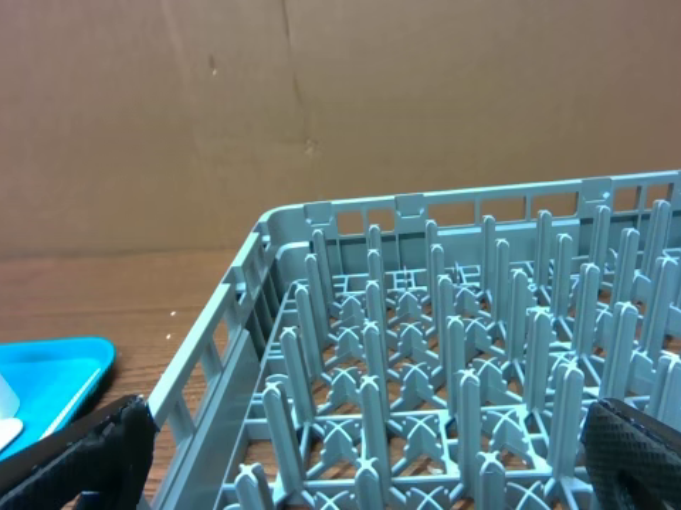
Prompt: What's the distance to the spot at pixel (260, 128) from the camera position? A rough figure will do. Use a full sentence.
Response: The spot at pixel (260, 128) sits 59 cm from the camera.

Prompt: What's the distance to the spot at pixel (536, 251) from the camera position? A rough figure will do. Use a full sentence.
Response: The spot at pixel (536, 251) sits 37 cm from the camera.

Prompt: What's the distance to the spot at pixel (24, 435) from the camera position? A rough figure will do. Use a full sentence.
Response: The spot at pixel (24, 435) sits 37 cm from the camera.

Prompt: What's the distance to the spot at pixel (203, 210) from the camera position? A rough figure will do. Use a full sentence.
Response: The spot at pixel (203, 210) sits 65 cm from the camera.

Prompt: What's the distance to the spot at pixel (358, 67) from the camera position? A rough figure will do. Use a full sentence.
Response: The spot at pixel (358, 67) sits 54 cm from the camera.

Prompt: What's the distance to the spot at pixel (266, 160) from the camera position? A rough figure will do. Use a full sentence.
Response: The spot at pixel (266, 160) sits 61 cm from the camera.

